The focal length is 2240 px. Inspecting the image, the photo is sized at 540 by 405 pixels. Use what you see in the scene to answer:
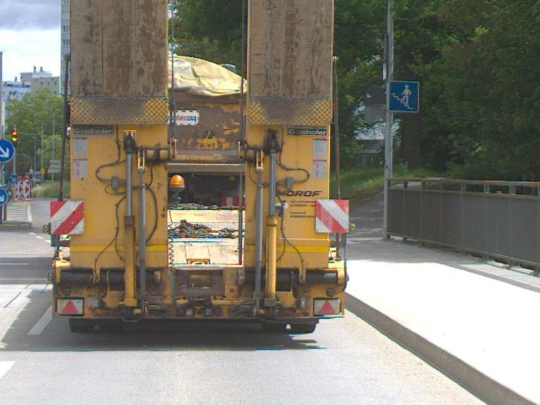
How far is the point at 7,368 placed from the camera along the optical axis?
17616 millimetres

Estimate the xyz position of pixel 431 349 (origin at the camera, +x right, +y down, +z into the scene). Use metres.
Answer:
(1.40, 1.26, 19.34)

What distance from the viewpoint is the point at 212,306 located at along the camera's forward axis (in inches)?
742

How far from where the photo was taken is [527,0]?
123 ft

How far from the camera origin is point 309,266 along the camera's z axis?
18.9 metres

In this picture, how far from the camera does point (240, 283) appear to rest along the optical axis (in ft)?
61.8

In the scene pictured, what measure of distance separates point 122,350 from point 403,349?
2.50 m

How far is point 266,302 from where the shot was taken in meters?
19.0

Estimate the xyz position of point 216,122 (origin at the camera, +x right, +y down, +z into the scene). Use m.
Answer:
(-0.71, -1.06, 29.84)

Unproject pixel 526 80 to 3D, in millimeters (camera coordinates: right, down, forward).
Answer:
(4332, -2041, 37760)

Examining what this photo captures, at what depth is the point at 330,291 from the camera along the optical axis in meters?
18.9

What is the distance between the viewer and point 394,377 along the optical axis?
16.9 meters

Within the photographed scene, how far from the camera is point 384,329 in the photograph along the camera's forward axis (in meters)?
21.9
